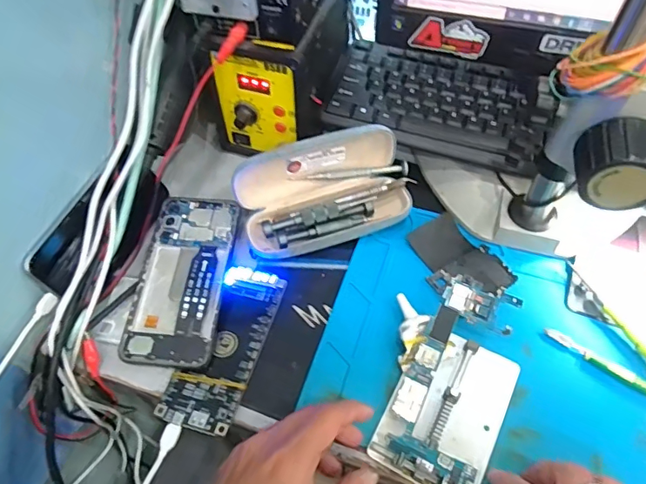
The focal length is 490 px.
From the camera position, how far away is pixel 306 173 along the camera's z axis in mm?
478

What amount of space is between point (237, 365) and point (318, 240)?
5.26 inches

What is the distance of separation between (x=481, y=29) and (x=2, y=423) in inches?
20.95

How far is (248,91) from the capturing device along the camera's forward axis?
462mm

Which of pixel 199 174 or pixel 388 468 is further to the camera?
pixel 199 174

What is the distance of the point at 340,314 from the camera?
42.3 centimetres

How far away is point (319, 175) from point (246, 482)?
29.1cm

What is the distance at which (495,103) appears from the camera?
0.487 meters

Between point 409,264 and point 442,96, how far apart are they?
0.180 meters

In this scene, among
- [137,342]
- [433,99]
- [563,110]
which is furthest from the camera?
[433,99]

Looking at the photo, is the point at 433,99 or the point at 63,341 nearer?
the point at 63,341

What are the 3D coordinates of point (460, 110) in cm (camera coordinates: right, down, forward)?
(13.7, -13.2, 48.4)

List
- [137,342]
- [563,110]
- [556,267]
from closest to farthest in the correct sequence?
[563,110]
[137,342]
[556,267]

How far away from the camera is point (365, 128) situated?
0.449 metres

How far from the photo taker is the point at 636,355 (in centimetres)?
39.5

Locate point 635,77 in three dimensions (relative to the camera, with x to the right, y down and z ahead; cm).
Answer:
(19.1, -10.1, 29.7)

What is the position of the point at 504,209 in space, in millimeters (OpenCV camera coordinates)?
(168, -30, 448)

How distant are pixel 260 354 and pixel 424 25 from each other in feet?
1.105

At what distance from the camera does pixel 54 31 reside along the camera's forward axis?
37.7cm

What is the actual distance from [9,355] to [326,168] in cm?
31.1

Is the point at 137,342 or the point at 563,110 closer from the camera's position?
the point at 563,110

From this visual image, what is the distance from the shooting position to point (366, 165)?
48.4 cm

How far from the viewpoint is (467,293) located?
0.401 meters
